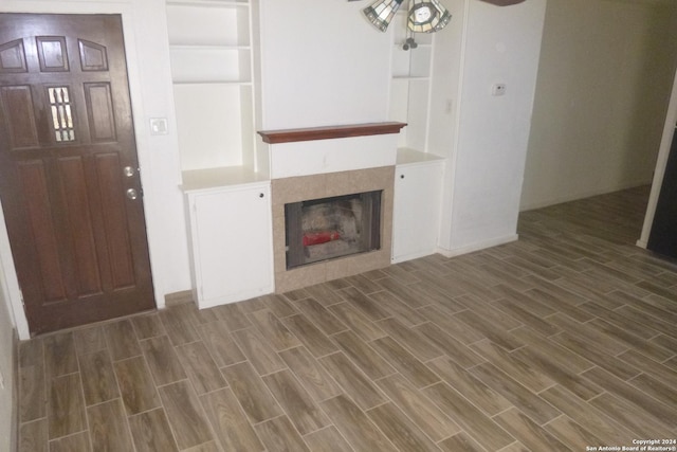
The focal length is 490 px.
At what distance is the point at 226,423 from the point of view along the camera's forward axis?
248 cm

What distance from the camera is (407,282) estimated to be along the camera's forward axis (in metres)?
4.07

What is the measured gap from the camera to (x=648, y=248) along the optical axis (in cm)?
459

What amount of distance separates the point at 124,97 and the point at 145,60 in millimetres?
272

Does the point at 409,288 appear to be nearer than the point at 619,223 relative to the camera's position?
Yes

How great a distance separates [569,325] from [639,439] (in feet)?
3.51

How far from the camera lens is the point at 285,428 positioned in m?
2.46

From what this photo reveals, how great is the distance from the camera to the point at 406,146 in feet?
15.6

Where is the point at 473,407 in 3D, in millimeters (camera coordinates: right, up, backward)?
(721, -967, -2615)

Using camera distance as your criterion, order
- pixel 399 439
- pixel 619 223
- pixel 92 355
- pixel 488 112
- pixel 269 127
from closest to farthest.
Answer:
pixel 399 439
pixel 92 355
pixel 269 127
pixel 488 112
pixel 619 223

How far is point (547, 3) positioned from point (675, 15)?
2.41m

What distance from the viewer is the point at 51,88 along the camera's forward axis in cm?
292

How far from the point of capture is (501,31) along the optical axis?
4.09 metres

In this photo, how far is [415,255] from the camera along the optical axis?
14.8 feet

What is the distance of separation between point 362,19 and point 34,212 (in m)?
2.62

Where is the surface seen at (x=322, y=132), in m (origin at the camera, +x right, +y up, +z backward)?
(-0.12, 0.69, -3.62)

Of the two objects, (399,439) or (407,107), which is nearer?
(399,439)

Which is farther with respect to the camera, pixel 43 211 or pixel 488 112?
pixel 488 112

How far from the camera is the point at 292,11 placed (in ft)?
11.2

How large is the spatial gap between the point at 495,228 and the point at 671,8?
4068mm

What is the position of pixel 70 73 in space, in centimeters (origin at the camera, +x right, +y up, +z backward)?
(-161, 91, -294)

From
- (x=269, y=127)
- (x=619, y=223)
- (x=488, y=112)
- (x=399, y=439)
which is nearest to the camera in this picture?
(x=399, y=439)

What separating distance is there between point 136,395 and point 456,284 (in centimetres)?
251
